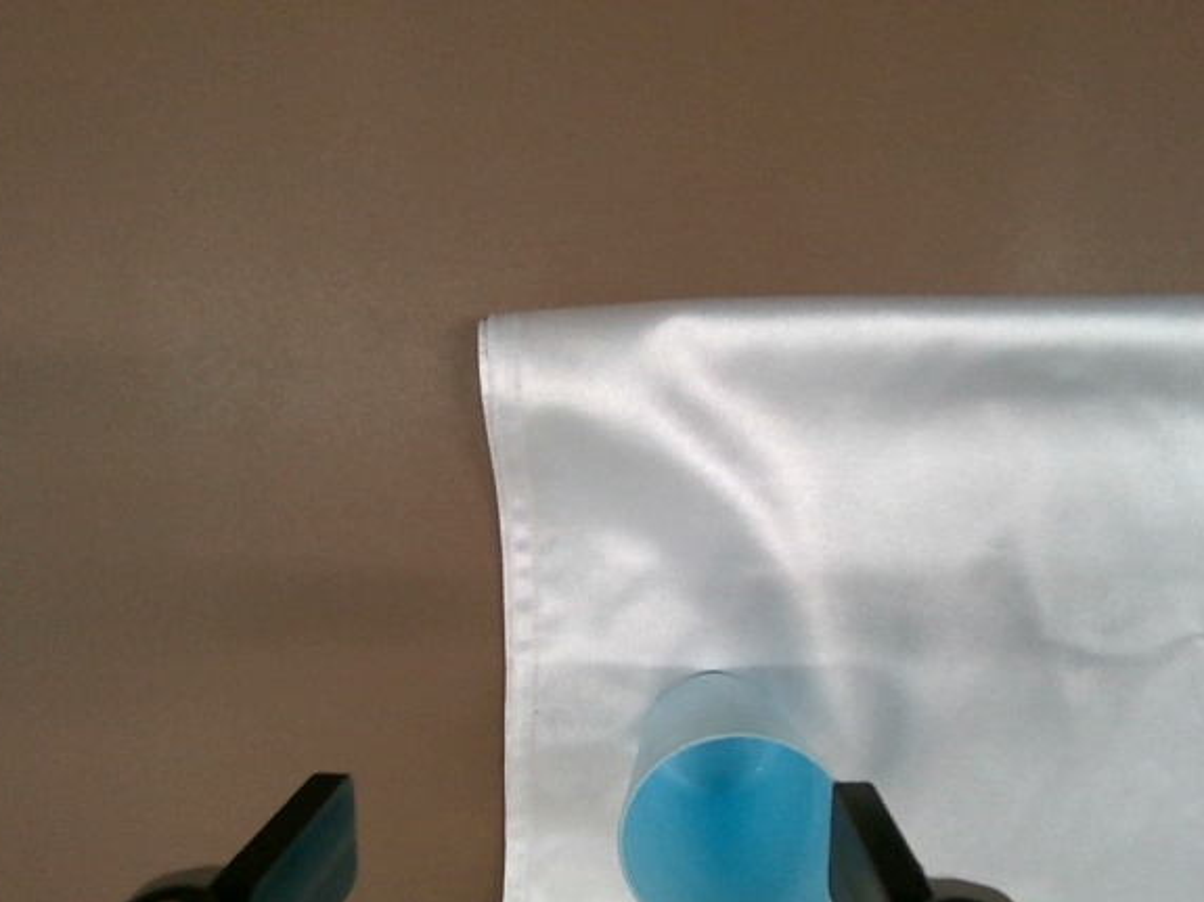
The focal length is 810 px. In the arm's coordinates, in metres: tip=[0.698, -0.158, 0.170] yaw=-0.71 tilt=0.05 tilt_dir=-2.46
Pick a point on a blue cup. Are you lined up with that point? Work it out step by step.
Blue cup: at (725, 821)
Where the gripper would land: (623, 609)
Gap right in the image ≈ 0.041 m
Gap up in the image ≈ -0.082 m
Image right, in the arm's axes = (cos(yaw), sin(yaw)) = (cos(-0.71), sin(-0.71)) = (0.758, -0.652)
Image up, in the arm's axes = (-sin(yaw), cos(yaw)) = (0.652, 0.758)
Move = gap right × image right + gap up × image up = 0.041 × (0.758, -0.652) + (-0.082) × (0.652, 0.758) = (-0.022, -0.089) m
Goal = tip + move = (0.698, -0.158) + (-0.022, -0.089) = (0.676, -0.247) m
Length of the move = √((-0.022)² + (-0.089)²) = 0.092 m
Lined up (within 0.02 m)? 0.092 ≥ 0.02, so no
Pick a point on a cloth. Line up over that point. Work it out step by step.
Cloth: at (995, 534)
Where the gripper would land: (623, 609)
Gap right in the image ≈ 0.151 m
Gap up in the image ≈ 0.028 m
Image right, in the arm's axes = (cos(yaw), sin(yaw)) = (cos(-0.71), sin(-0.71)) = (0.758, -0.652)
Image up, in the arm's axes = (-sin(yaw), cos(yaw)) = (0.652, 0.758)
Move = gap right × image right + gap up × image up = 0.151 × (0.758, -0.652) + 0.028 × (0.652, 0.758) = (0.133, -0.077) m
Goal = tip + move = (0.698, -0.158) + (0.133, -0.077) = (0.831, -0.235) m
Length of the move = √(0.133² + (-0.077)²) = 0.154 m
Lined up before moving (within 0.02 m)? 0.154 ≥ 0.02, so no
